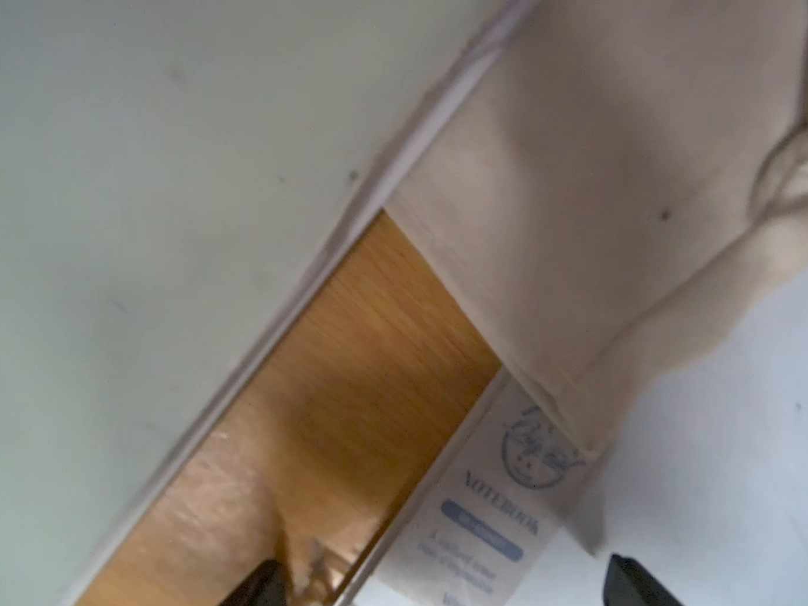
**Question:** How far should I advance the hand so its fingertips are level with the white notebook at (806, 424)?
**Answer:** 2.2 centimeters

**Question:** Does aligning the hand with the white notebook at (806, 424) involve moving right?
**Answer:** Yep

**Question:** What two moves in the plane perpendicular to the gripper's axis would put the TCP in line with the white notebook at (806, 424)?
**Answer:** Right 9.7 centimeters, up 2.6 centimeters

